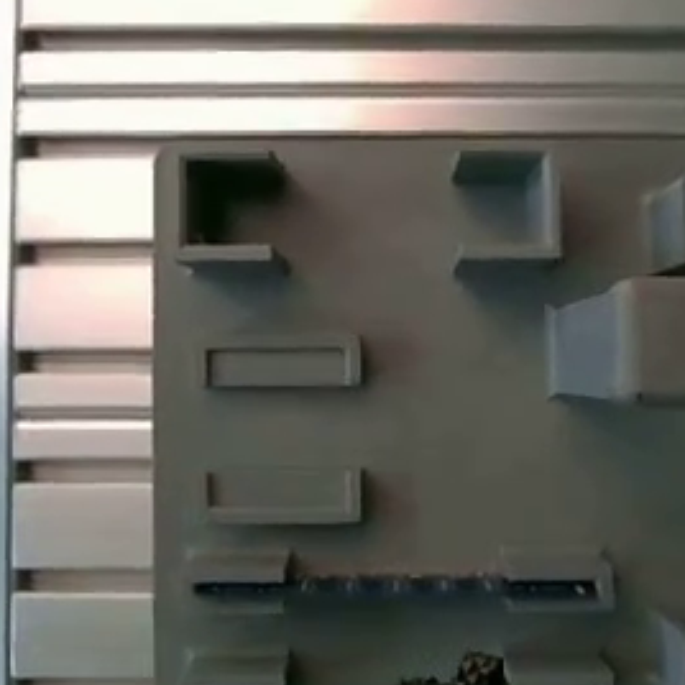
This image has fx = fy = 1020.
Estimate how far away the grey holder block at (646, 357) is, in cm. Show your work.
Real size ≈ 2.7 cm
Opposite edges: (646, 279), (646, 402)
Size in pixels = 402 - 279 = 123 px
Distance from the camera = focal length · real size / size in pixels = 1020 · 2.7 / 123 = 22.4 cm
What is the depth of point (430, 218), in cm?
36.6
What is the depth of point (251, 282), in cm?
36.5
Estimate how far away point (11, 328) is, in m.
0.373
